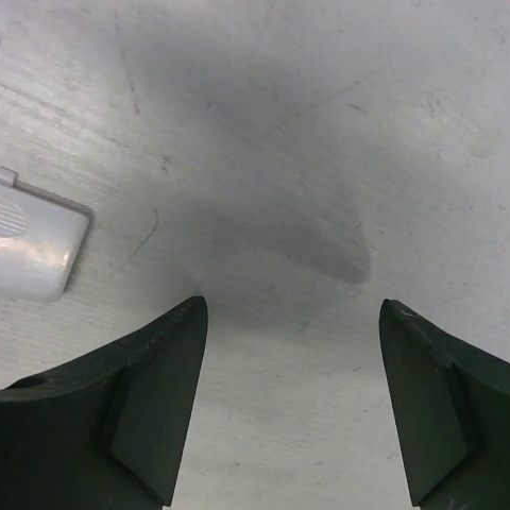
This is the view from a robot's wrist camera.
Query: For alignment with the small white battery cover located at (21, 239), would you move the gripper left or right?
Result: Left, that's it.
